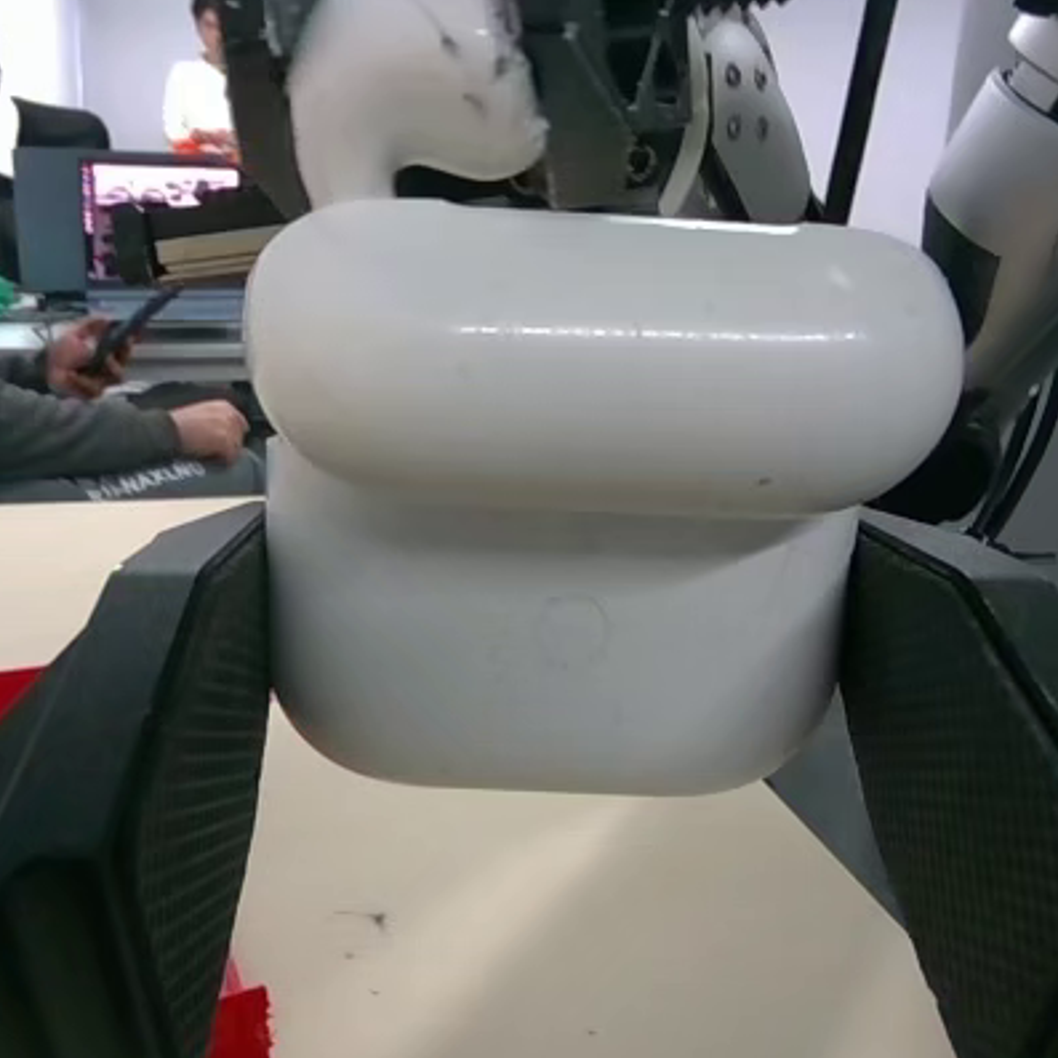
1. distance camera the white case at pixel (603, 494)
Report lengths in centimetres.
8.0 cm
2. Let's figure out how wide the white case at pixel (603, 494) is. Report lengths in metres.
0.050 m
